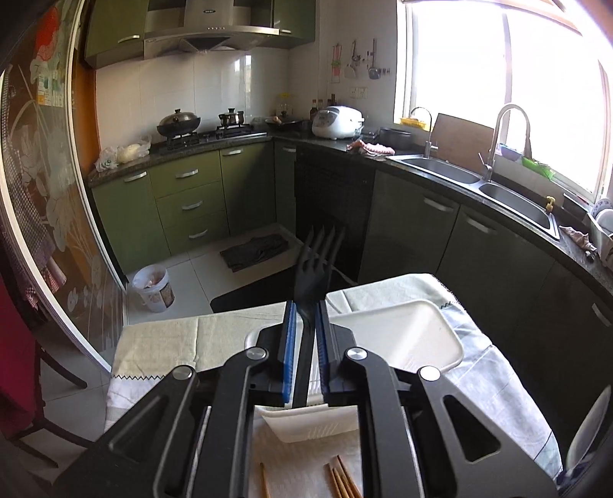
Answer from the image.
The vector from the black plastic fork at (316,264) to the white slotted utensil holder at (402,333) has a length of 8.7 centimetres.
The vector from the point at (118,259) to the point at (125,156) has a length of 68.5 centimetres.
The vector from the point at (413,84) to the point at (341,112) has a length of 57.4 centimetres.
